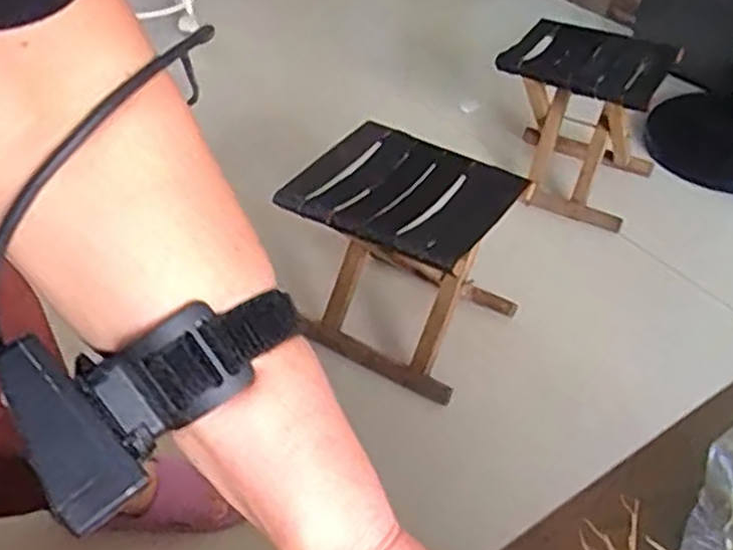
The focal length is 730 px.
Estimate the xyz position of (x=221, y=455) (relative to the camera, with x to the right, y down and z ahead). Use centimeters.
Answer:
(-5.2, 6.6, 27.6)

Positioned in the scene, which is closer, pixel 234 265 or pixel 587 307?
pixel 234 265

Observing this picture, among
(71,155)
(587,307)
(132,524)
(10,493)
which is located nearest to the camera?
(71,155)

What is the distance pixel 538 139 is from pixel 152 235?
1519mm

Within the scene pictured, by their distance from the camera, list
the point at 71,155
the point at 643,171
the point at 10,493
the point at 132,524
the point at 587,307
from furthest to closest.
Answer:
the point at 643,171, the point at 587,307, the point at 132,524, the point at 10,493, the point at 71,155

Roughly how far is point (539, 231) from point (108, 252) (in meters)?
1.29

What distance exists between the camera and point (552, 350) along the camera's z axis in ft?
4.21

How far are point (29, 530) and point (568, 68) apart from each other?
45.51 inches

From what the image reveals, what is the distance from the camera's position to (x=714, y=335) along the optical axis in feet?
4.11

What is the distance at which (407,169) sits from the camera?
1.21 m

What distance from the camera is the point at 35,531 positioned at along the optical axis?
38.47 inches

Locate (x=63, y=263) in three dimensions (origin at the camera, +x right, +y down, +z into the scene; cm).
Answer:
(-10.8, -0.4, 27.6)

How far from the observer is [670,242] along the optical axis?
67.25 inches

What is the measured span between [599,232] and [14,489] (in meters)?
1.10

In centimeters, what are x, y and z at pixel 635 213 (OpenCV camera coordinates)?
(66.4, -15.1, 175.0)

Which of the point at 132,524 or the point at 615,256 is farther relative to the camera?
the point at 615,256

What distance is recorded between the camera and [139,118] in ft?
0.90

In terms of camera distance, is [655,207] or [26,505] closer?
[26,505]

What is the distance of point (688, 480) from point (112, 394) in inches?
15.30

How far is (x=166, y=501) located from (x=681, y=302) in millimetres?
928

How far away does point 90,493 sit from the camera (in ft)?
0.88

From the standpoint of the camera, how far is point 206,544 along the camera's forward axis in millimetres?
1010

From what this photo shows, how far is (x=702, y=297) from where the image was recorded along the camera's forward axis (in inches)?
51.29
